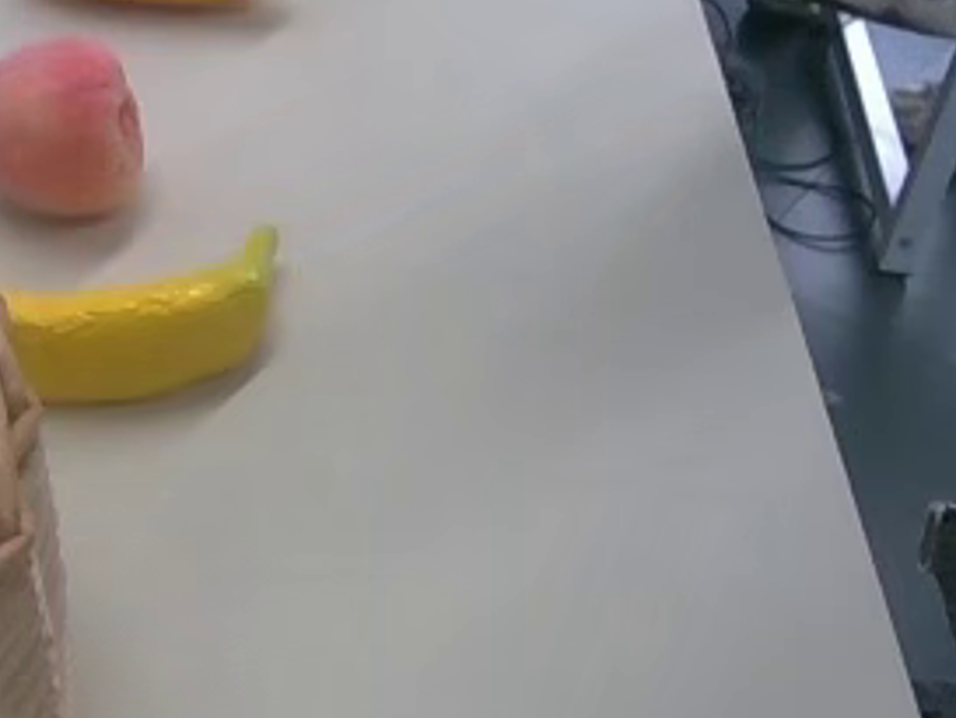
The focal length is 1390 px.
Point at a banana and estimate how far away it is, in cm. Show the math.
Position in the image: (148, 337)
Edges: (143, 284), (171, 389)
Size in the image = sqrt((171 - 143)^2 + (389 - 284)^2) = 109 px
Physical size: about 3.1 cm
Depth = focal length * physical size / size in the image = 1390 * 3.1 / 109 = 39.5 cm
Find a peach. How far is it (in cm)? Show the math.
Position in the image: (57, 138)
Edges: (54, 40), (54, 215)
Size in the image = 215 - 40 = 175 px
Physical size: about 5.7 cm
Depth = focal length * physical size / size in the image = 1390 * 5.7 / 175 = 45.3 cm
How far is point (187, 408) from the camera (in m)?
0.395
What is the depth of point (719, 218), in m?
0.476
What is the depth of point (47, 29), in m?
0.568
